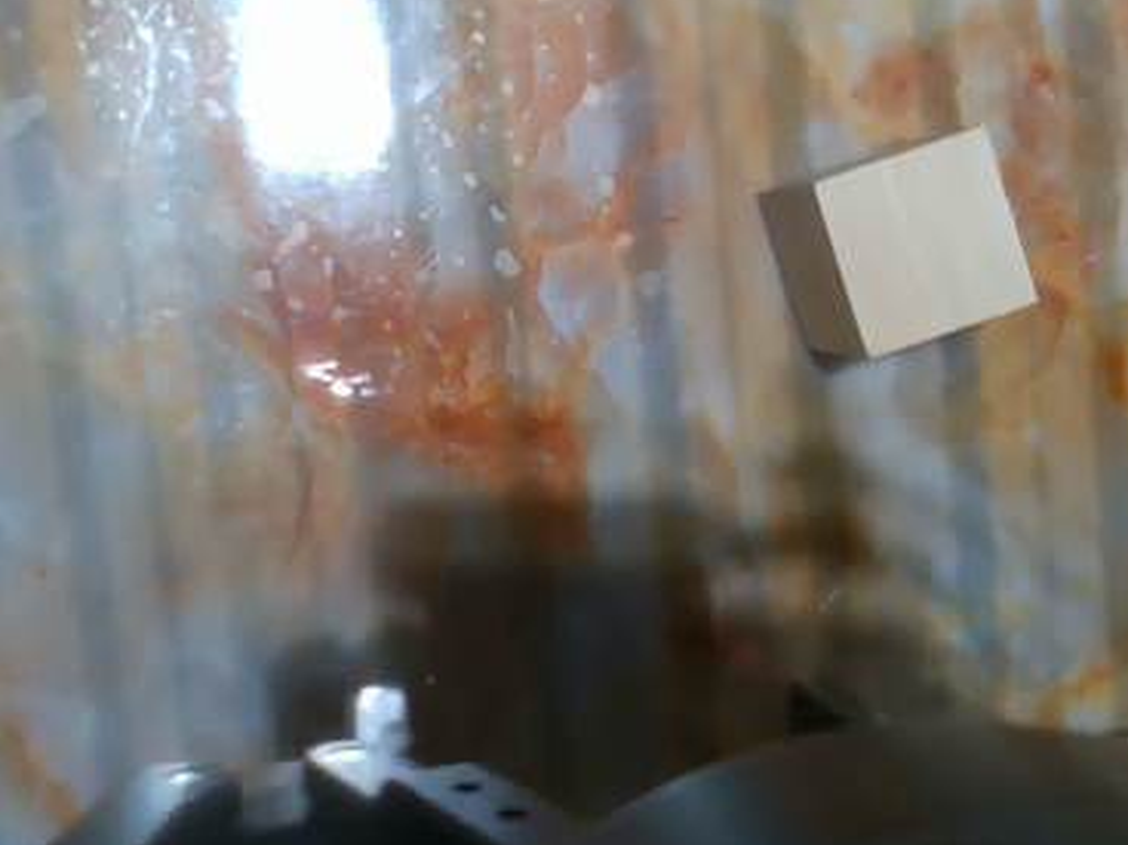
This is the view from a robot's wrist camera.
(1) I'd like to know the width of the small block. Give it in cm. Return JSON.
Solution: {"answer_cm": 6.4}
(2) How far off is the small block from whoever took this picture in cm? Return JSON.
Solution: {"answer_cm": 37.4}
